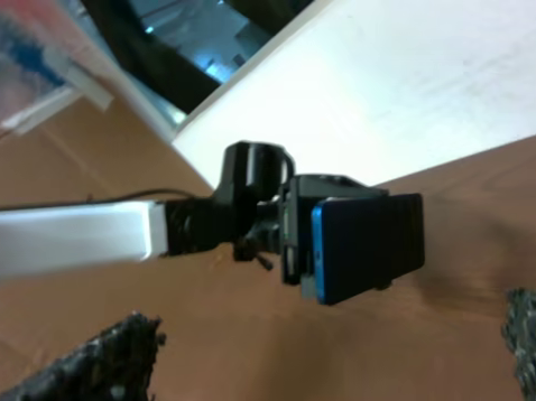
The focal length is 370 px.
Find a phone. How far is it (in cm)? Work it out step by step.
Location: (368, 230)
Endpoints: (365, 198), (371, 287)
Size in the image = sqrt((371 - 365)^2 + (287 - 198)^2) = 89 px
True size ≈ 6.9 cm
Distance from the camera = focal length * true size / size in the image = 370 * 6.9 / 89 = 28.7 cm
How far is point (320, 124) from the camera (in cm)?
76.5
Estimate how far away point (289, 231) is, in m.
0.338
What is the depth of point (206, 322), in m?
0.783
